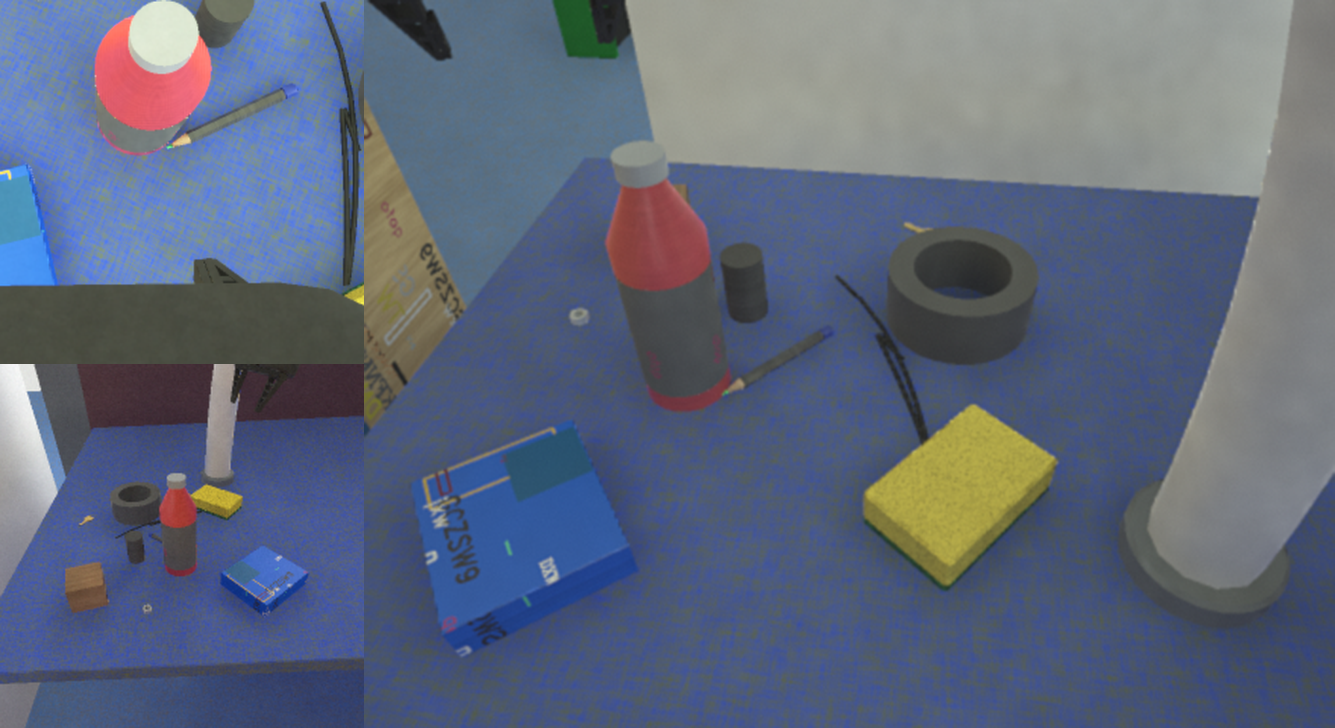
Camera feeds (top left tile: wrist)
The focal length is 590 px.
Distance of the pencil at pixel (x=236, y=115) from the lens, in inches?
Roughly 17.2in
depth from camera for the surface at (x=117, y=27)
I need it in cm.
Roughly 30.2cm
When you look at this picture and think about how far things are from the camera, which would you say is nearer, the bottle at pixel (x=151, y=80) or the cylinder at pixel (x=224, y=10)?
The bottle
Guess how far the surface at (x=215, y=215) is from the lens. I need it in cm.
Roughly 43.7cm
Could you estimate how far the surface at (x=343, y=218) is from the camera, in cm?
Roughly 45.0cm
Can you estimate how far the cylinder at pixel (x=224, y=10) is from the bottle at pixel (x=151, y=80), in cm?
Roughly 14.0cm
